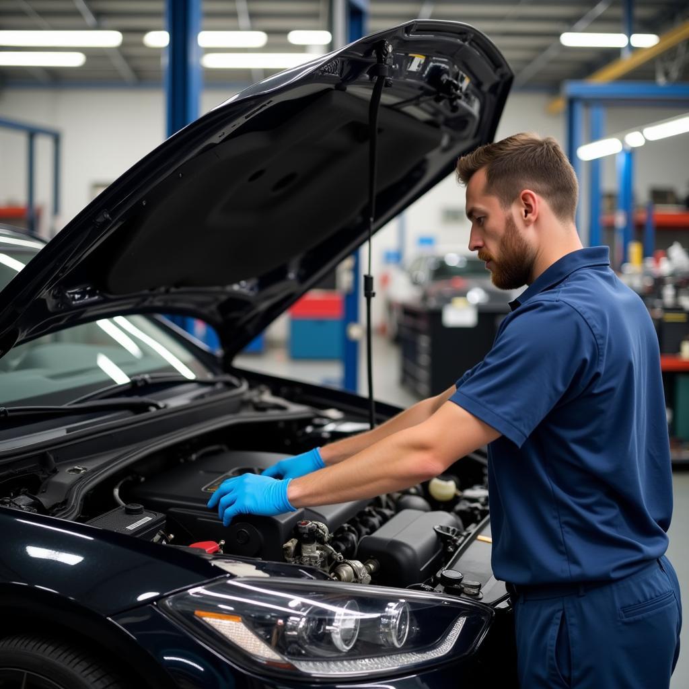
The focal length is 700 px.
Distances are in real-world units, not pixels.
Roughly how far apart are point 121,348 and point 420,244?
485 inches

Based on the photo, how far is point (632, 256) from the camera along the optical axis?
712cm

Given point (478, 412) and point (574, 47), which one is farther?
point (574, 47)

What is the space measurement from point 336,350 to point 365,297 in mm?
8132

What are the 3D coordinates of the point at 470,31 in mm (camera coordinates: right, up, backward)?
(292, 724, -1631)

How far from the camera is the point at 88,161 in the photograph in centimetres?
1372

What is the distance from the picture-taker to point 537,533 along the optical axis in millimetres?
1196

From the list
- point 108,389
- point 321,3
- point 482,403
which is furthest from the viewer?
point 321,3

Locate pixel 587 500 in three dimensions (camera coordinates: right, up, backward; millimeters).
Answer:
(405, -261, -1176)

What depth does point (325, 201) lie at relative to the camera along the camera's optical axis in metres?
2.17

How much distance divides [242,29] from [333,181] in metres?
10.1

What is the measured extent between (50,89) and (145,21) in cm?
411

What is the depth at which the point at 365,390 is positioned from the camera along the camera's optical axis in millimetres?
7668

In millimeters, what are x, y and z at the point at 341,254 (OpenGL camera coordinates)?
(-10, 306, -2398)

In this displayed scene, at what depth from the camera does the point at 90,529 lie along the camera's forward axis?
125cm

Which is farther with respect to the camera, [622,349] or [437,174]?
[437,174]

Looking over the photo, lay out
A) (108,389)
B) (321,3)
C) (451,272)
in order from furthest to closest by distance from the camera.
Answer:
(321,3), (451,272), (108,389)

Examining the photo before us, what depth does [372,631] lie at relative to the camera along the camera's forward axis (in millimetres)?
1174

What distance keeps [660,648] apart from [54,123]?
14923mm

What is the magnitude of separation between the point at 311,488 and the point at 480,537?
623mm

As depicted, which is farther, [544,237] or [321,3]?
[321,3]

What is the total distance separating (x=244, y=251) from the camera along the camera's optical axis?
221 centimetres

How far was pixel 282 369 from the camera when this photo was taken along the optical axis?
29.6ft
